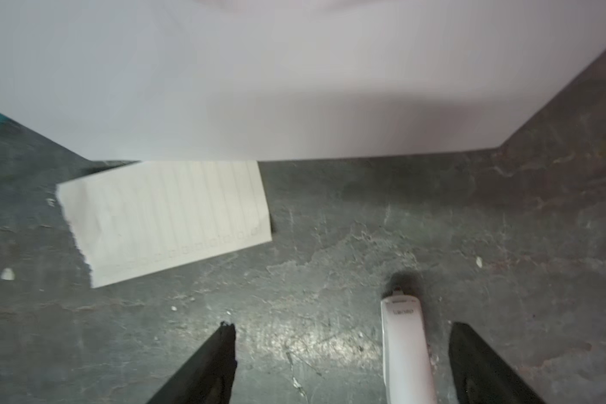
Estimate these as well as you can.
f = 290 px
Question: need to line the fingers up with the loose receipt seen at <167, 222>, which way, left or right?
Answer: Left.

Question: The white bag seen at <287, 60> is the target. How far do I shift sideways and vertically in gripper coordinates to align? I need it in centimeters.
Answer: Left 1.8 cm; up 7.7 cm.

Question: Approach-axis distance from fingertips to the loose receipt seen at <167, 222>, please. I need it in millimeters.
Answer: Around 102 mm.

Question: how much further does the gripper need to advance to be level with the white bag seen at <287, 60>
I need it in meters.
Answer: Around 0.043 m.

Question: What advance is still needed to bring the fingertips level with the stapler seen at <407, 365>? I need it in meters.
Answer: Around 0.036 m.

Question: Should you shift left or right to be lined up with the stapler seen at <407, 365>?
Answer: Right.

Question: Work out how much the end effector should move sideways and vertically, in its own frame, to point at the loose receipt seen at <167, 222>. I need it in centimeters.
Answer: Left 11.8 cm; down 2.5 cm.

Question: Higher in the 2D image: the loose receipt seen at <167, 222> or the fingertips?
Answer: The loose receipt seen at <167, 222>.

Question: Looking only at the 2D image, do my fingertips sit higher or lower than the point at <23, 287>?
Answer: Lower.

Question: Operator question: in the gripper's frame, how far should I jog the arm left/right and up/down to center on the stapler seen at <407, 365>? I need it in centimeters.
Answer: Right 3.6 cm; down 6.5 cm.

